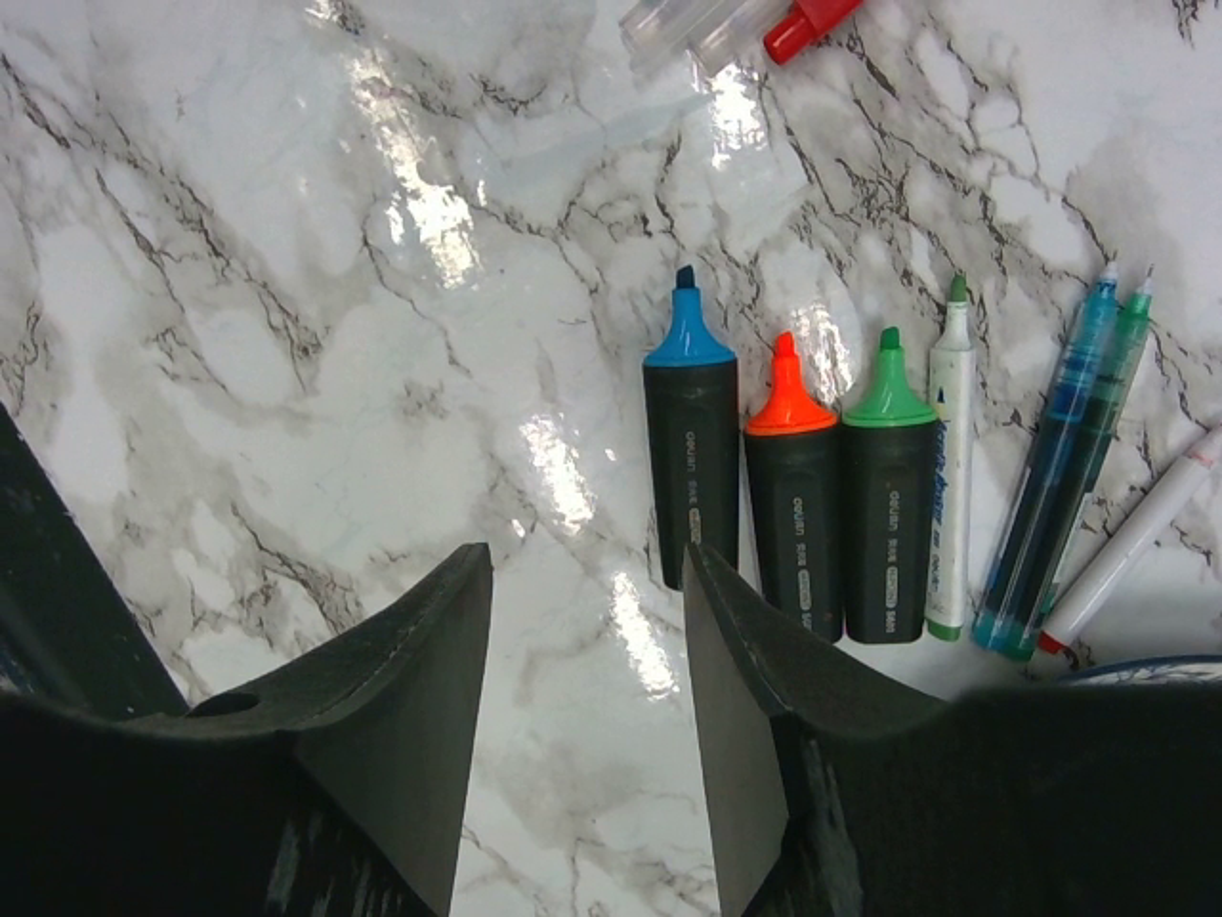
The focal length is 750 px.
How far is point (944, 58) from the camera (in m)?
0.198
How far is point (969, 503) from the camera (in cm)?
22.3
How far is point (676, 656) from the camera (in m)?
0.257
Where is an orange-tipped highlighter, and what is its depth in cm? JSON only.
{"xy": [791, 434], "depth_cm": 21.4}
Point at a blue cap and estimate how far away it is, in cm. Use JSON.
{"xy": [690, 344], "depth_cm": 21.2}
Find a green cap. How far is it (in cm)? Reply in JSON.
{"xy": [888, 405], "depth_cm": 21.1}
